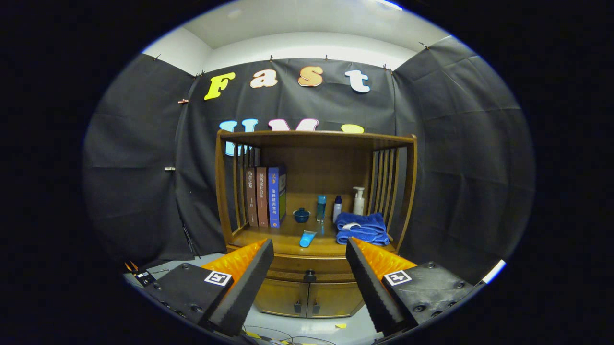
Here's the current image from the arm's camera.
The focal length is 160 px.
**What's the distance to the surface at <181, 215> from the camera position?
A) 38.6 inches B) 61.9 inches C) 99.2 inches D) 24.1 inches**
A)

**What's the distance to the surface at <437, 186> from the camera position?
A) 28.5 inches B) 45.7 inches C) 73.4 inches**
A)

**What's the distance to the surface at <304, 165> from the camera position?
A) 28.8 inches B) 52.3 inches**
A)

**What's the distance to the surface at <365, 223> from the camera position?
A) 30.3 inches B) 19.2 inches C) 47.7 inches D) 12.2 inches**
B)

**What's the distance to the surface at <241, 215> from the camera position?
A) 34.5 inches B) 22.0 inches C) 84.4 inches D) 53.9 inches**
B)

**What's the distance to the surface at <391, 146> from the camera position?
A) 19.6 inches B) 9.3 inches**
A)

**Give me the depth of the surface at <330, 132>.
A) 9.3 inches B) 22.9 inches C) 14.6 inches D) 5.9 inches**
C)

